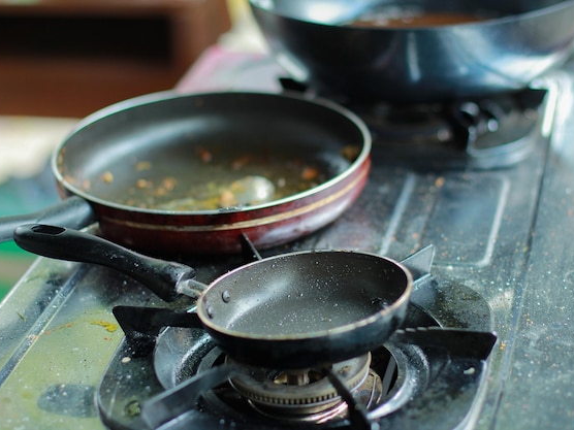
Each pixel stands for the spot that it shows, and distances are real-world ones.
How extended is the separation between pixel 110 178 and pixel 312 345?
534 millimetres

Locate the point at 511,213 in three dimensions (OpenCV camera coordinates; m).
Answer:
(0.27, 0.00, 0.92)

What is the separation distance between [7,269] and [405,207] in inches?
37.9

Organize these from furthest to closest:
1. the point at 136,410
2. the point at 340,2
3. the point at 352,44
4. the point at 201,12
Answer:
the point at 201,12 → the point at 340,2 → the point at 352,44 → the point at 136,410

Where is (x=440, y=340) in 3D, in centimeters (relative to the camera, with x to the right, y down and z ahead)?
(13, 10, 63)

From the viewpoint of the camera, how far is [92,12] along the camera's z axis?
2.69 metres

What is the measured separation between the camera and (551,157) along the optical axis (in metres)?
1.06

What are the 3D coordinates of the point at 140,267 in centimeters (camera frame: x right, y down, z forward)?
(-14, 5, 70)

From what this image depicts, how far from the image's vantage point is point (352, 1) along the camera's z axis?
1.33 meters

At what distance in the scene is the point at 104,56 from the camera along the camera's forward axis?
2.85 meters

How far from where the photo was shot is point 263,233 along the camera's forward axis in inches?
32.4

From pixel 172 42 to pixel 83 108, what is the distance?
470 millimetres

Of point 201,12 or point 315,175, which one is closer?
point 315,175

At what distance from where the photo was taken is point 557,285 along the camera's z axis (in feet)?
2.51

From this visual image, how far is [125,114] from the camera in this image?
108cm

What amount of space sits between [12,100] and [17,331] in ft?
7.90

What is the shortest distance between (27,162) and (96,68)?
0.45 m

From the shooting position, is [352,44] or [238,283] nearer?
[238,283]

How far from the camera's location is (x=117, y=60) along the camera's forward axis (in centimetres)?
282

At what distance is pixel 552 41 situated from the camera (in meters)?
1.00

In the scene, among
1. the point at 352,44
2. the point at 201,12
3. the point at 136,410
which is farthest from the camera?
the point at 201,12

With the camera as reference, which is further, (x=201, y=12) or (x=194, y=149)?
(x=201, y=12)

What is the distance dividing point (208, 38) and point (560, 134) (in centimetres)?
183
